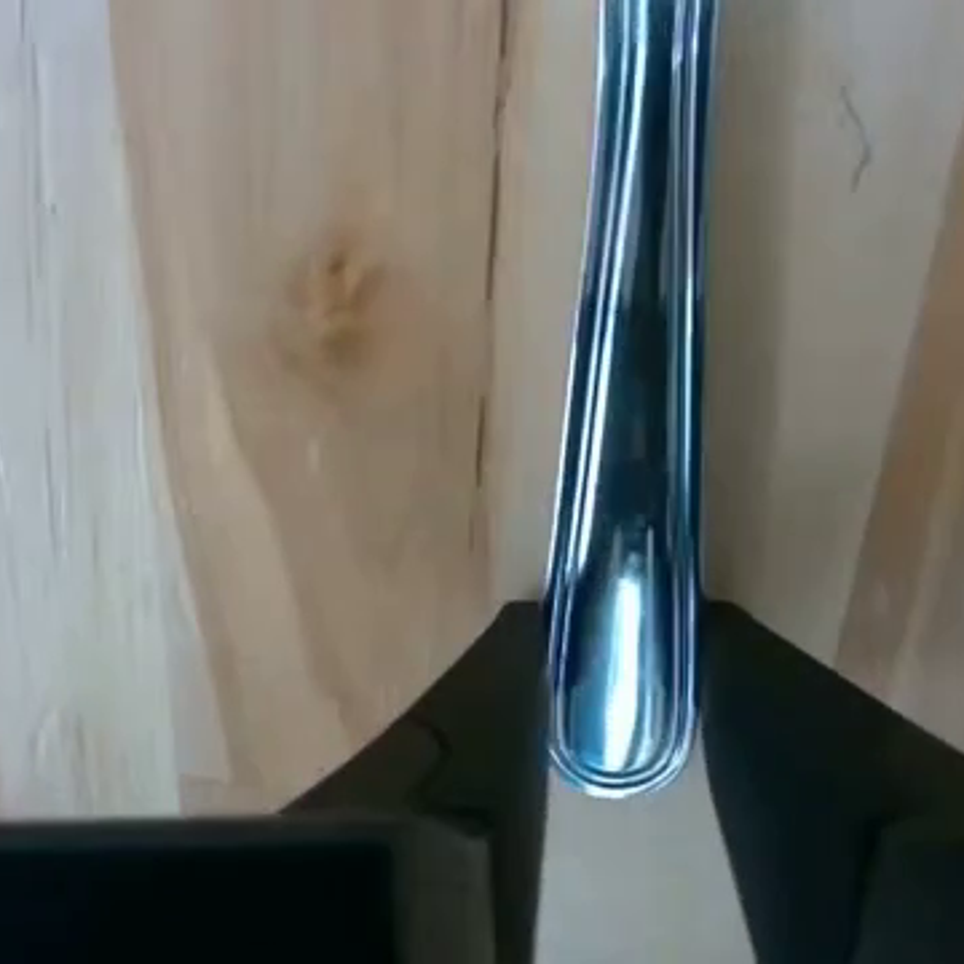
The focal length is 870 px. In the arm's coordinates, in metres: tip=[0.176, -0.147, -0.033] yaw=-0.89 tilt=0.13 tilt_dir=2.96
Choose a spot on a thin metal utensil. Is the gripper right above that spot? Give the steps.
Thin metal utensil: at (625, 539)
Going straight down, the gripper lands at: (626, 641)
Gap right in the picture ≈ -0.001 m
Gap up in the picture ≈ 0.018 m
Picture right, in the arm's axes = (cos(yaw), sin(yaw)) = (cos(-0.89), sin(-0.89)) = (0.629, -0.777)
Picture up, in the arm's axes = (-sin(yaw), cos(yaw)) = (0.777, 0.629)
Move = gap right × picture right + gap up × picture up = -0.001 × (0.629, -0.777) + 0.018 × (0.777, 0.629) = (0.013, 0.012) m
Goal = tip + move = (0.176, -0.147) + (0.013, 0.012) = (0.189, -0.135) m
Distance to move = √(0.013² + 0.012²) = 0.018 m
Lined up (within 0.02 m)? 0.018 < 0.02, so yes
